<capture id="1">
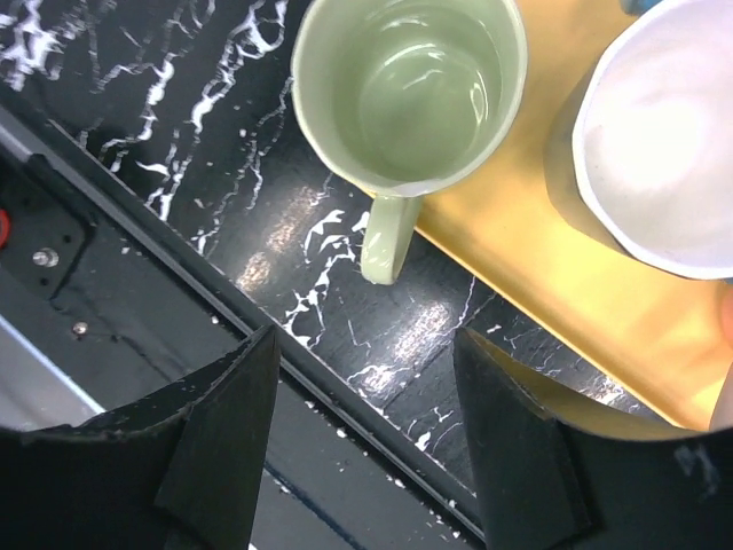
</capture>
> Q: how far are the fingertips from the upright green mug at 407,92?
roughly 157 mm
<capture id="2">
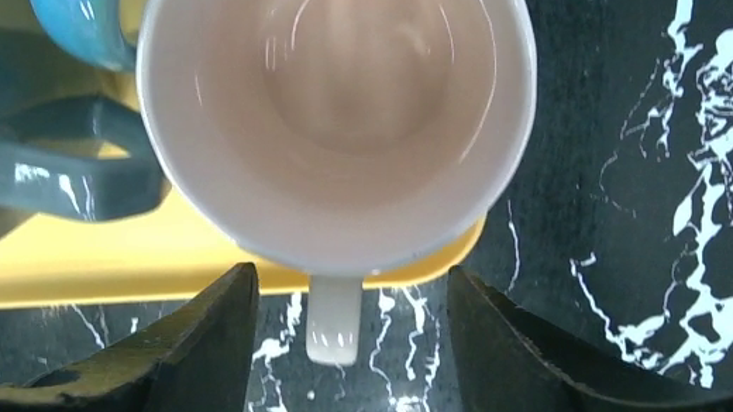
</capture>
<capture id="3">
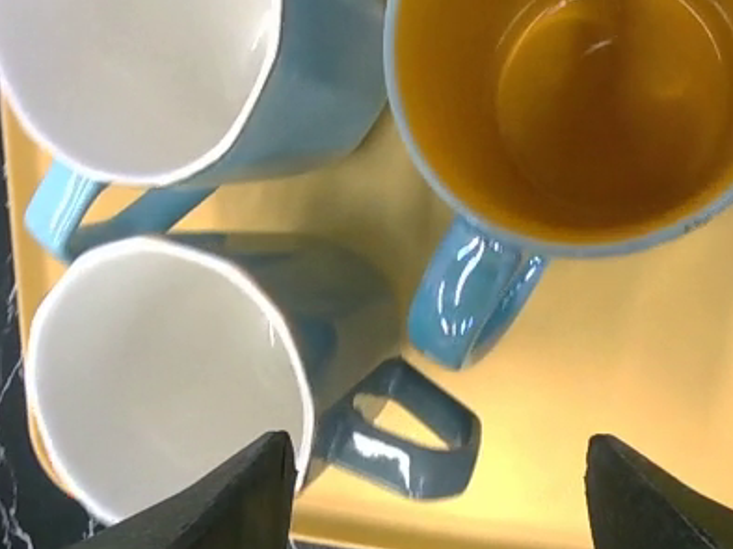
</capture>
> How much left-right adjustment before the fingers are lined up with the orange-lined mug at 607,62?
right 56 mm
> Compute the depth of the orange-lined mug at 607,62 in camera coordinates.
roughly 240 mm
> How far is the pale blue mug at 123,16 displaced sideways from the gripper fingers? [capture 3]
left 75 mm
